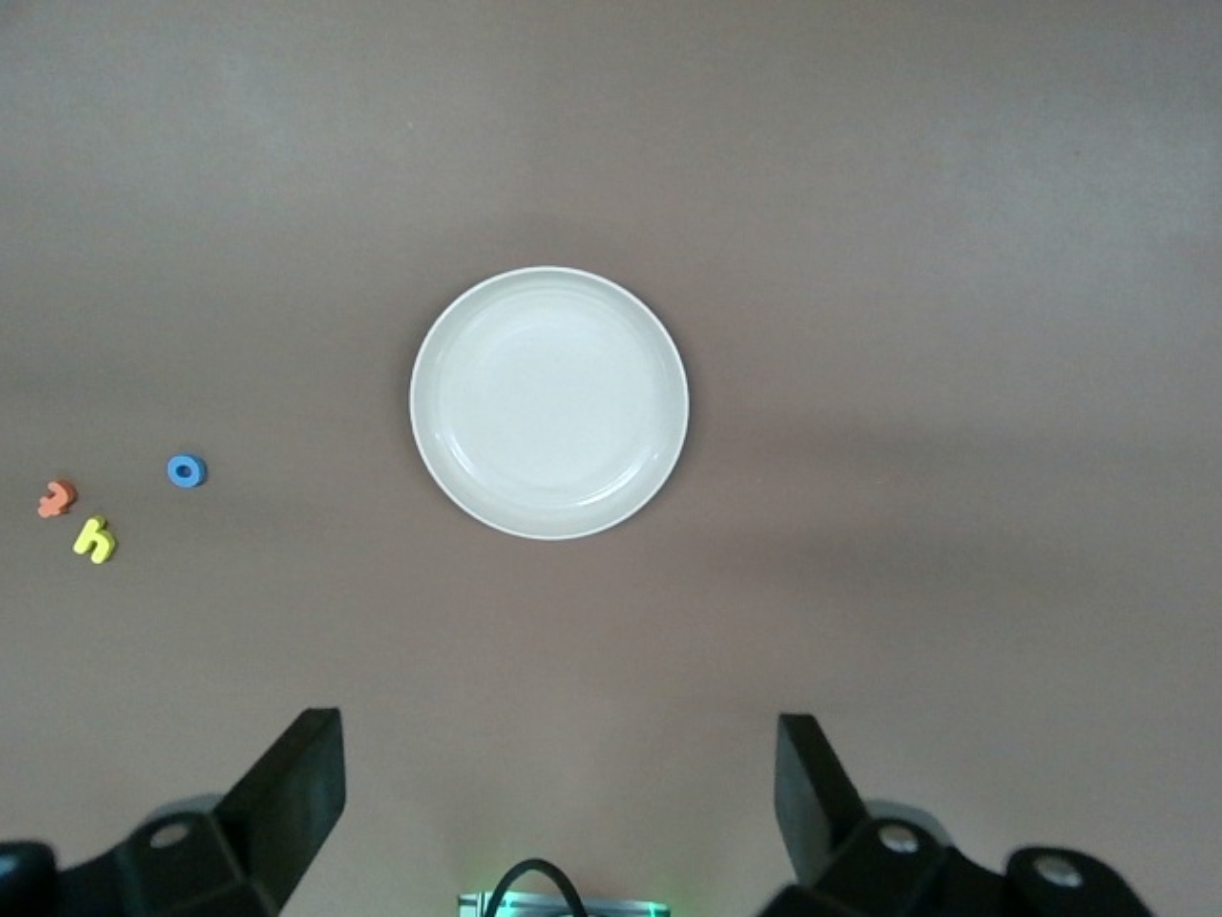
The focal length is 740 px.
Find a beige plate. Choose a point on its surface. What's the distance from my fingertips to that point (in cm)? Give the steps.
Where the fingertips would meet: pixel (567, 730), depth ≈ 16.4 cm
Beige plate: pixel (548, 404), depth ≈ 54.9 cm
Forward = object depth - fingertip depth = 54.9 - 16.4 = 38.5 cm
Right of the fingertips ≈ -3.9 cm
Down from the fingertips ≈ -10.2 cm
Distance = sqrt(forward^2 + right^2 + down^2) = sqrt(38.5^2 + (-3.9)^2 + (-10.2)^2) = 40.0 cm
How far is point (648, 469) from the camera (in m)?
0.553
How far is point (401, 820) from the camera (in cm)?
65.5
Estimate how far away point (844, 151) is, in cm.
50.7
